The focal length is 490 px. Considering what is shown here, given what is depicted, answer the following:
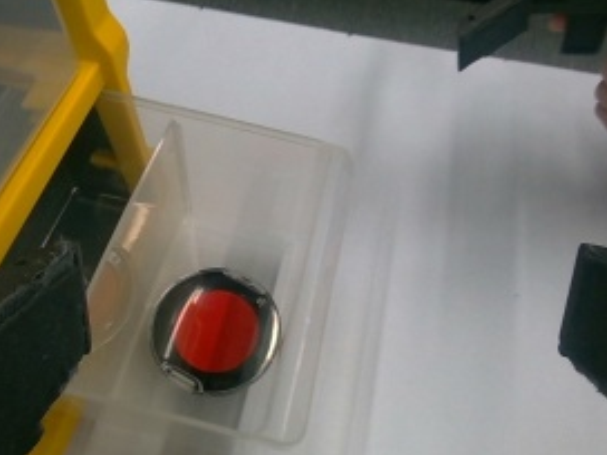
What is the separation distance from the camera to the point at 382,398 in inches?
9.82

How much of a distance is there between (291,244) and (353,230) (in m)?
0.04

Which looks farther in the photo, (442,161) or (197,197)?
(442,161)

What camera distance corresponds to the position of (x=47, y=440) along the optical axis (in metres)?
0.20

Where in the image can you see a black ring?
[217, 328]

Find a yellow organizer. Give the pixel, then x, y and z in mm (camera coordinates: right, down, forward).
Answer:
(88, 61), at (-86, -66, 188)

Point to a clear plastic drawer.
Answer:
(300,184)

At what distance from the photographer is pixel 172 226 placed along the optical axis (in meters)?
0.26

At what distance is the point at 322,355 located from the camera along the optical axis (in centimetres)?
25.8

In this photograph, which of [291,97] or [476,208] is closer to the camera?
[476,208]

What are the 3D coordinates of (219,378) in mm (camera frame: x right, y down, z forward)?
(-38, 68, 218)

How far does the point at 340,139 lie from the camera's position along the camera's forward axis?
0.34 m

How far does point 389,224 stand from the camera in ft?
1.00

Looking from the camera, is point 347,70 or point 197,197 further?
point 347,70

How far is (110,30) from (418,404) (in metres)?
0.22

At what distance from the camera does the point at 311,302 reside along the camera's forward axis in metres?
0.27

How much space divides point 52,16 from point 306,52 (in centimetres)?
24.0

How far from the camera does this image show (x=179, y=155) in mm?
222

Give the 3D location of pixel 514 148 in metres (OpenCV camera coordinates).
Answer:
(0.146, -0.055, 0.343)

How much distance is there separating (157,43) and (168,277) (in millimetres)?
203
